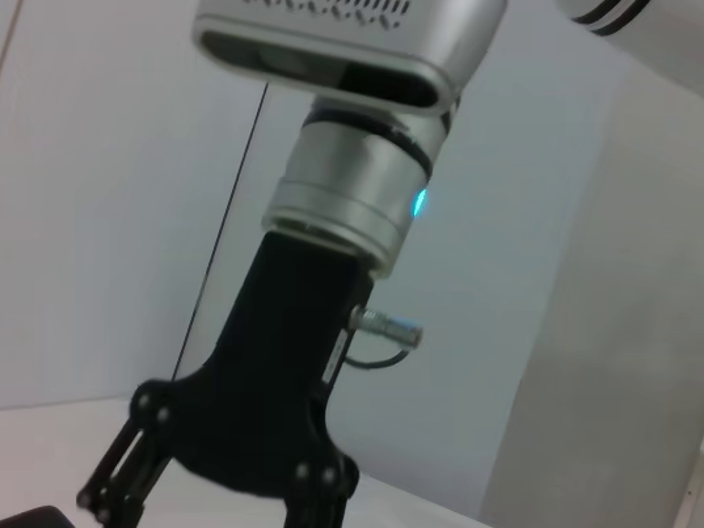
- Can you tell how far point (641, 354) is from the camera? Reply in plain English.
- Point (641, 354) sits 69.7 in from the camera.
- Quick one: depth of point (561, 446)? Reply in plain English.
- Relative to the camera, point (561, 446) sits at a depth of 69.8 in.
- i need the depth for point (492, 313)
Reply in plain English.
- The camera depth at point (492, 313) is 36.1 in.
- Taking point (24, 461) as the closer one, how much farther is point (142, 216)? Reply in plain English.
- The depth of point (142, 216) exceeds that of point (24, 461) by 8.4 in.
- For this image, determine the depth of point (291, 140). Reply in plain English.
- Point (291, 140) lies at roughly 38.0 in from the camera.
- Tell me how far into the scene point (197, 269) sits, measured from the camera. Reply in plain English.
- Relative to the camera, point (197, 269) sits at a depth of 37.5 in.
